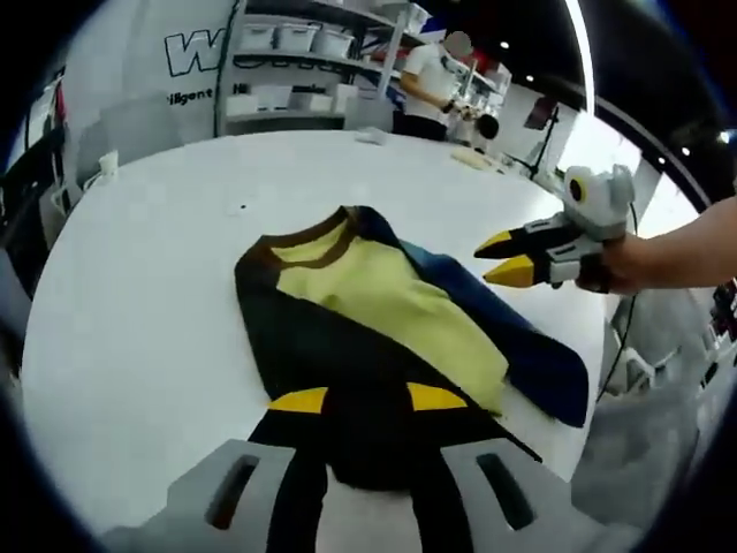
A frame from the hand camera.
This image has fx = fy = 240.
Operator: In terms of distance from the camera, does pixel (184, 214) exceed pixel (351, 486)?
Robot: Yes
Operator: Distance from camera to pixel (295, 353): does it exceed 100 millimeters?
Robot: Yes
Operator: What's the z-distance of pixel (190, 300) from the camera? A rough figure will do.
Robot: I'd say 207 millimeters.
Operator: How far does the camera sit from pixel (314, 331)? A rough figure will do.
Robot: Looks like 172 millimeters.
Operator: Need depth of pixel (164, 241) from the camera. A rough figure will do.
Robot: It's about 252 millimeters away.
